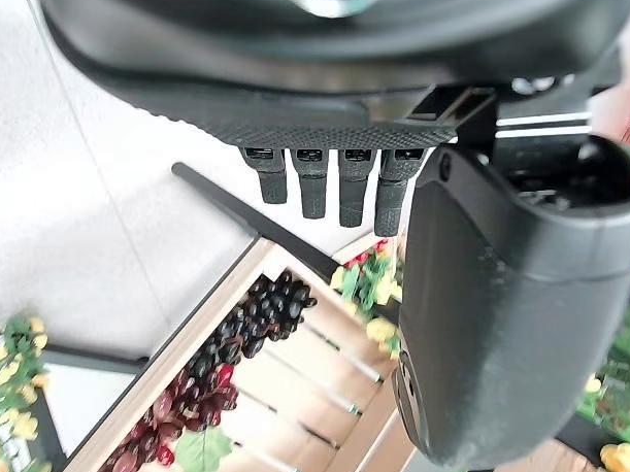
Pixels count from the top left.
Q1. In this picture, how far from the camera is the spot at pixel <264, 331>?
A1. 429 millimetres

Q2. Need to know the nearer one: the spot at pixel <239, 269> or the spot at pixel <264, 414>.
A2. The spot at pixel <239, 269>

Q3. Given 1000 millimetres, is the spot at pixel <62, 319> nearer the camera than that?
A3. Yes

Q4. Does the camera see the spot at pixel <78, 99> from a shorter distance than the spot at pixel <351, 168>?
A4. No

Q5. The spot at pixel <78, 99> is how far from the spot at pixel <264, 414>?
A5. 549 millimetres

